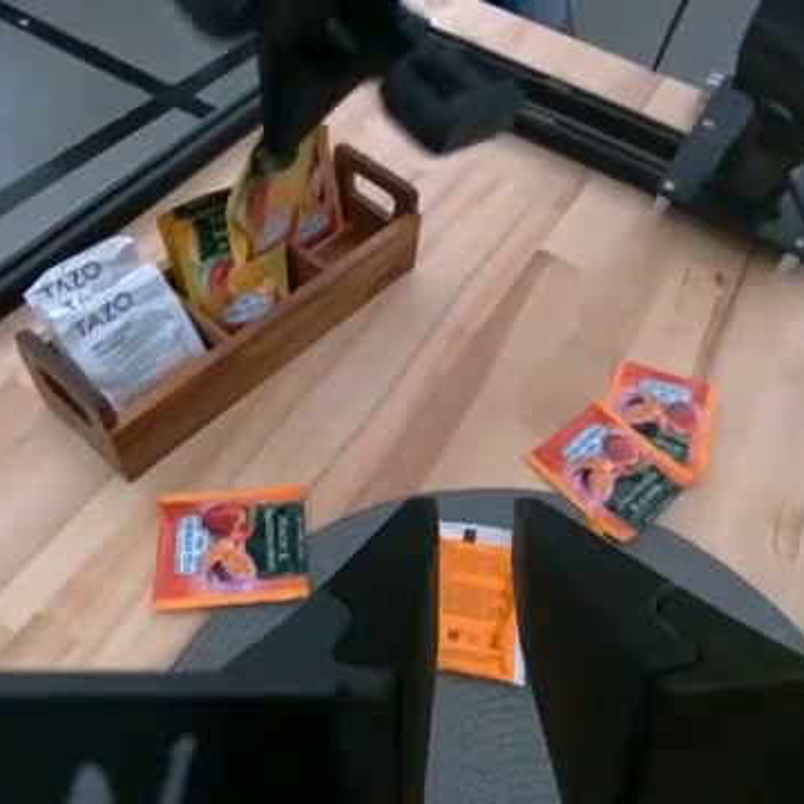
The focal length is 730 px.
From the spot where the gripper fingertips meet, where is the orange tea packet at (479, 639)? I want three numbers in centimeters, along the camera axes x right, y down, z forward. (2.3, 9.5, 24.7)
